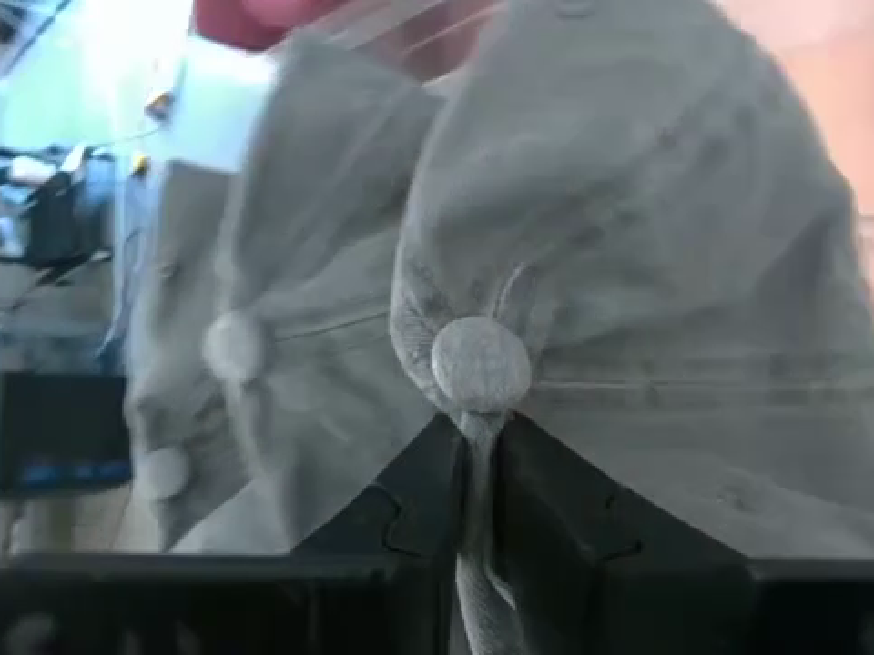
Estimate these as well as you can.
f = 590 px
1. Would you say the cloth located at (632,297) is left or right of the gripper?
Right.
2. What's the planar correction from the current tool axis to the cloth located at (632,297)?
Right 0.029 m; up 0.024 m.
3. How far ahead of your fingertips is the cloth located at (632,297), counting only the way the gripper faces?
0.010 m.
